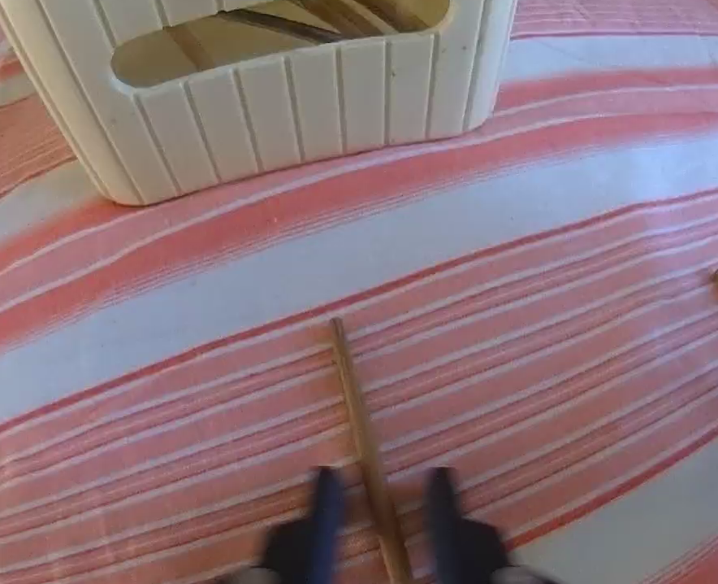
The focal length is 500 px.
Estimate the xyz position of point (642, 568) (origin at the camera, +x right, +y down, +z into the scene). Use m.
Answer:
(0.076, 0.071, 0.103)

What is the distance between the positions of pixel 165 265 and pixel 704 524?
0.184 metres

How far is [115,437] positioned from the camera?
12.7 centimetres

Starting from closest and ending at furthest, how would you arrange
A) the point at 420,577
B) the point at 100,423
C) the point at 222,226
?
the point at 420,577 → the point at 100,423 → the point at 222,226

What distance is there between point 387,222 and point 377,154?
0.030 meters

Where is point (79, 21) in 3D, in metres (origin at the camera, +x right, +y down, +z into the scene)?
(-0.072, -0.073, 0.102)

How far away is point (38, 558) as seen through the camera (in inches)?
4.30

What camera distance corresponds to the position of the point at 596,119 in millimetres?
185

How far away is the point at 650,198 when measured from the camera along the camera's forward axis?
164mm

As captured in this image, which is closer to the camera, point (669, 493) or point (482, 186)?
point (669, 493)

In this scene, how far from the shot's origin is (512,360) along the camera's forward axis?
135mm

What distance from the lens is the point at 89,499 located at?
11.9 centimetres

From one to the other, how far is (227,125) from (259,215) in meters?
0.032

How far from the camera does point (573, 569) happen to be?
105 mm

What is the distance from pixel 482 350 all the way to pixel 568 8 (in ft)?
0.710

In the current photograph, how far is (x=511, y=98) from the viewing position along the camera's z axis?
0.621 feet

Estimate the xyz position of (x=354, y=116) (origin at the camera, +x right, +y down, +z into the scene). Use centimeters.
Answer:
(-0.2, -5.8, 15.8)

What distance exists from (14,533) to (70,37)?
142 mm

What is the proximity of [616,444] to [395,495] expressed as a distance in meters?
0.063

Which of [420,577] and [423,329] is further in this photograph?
[423,329]

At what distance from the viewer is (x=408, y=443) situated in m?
0.125

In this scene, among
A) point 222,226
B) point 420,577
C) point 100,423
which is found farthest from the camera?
point 222,226
